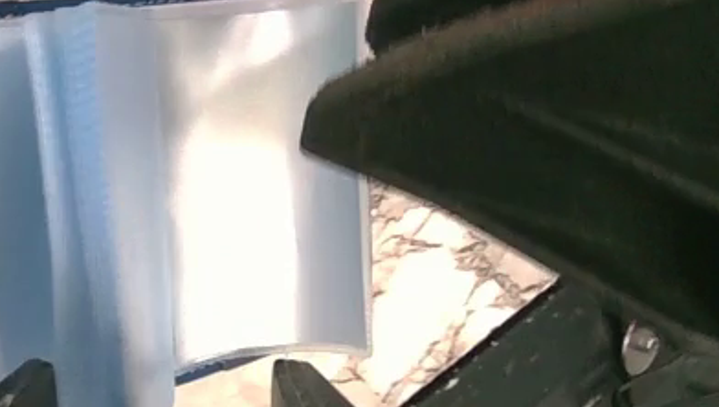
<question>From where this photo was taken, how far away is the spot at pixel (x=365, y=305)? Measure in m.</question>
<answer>~0.240 m</answer>
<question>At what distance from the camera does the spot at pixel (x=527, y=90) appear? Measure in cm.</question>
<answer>~13.1 cm</answer>
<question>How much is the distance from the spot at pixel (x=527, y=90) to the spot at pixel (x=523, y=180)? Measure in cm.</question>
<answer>~1.6 cm</answer>
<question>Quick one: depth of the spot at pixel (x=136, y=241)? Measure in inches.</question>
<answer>~6.2 in</answer>
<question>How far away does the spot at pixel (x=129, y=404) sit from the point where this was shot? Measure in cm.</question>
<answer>~14.6 cm</answer>
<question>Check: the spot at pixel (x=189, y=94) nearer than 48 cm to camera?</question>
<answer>yes</answer>
